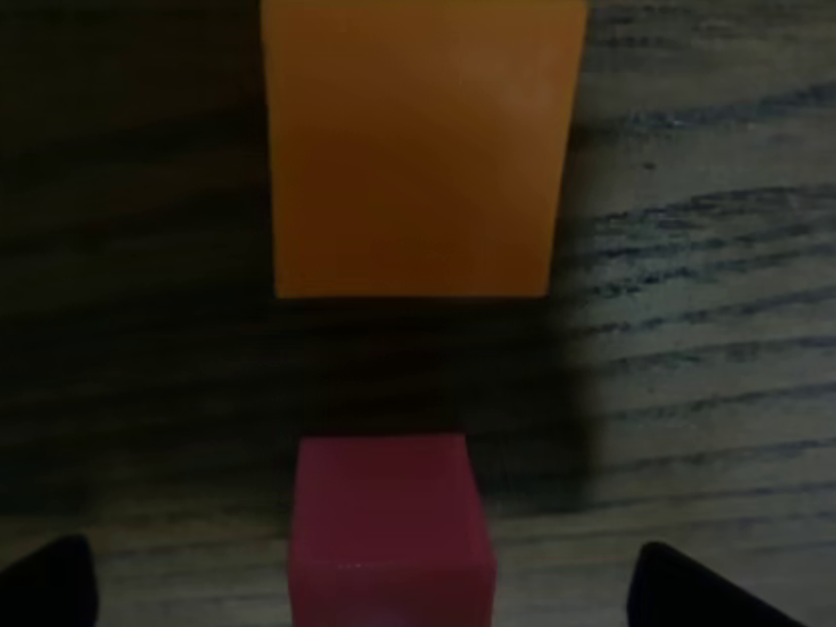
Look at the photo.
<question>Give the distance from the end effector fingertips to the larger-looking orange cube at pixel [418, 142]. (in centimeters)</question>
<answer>6.6</answer>
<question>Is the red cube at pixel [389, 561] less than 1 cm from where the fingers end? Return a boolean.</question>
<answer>false</answer>
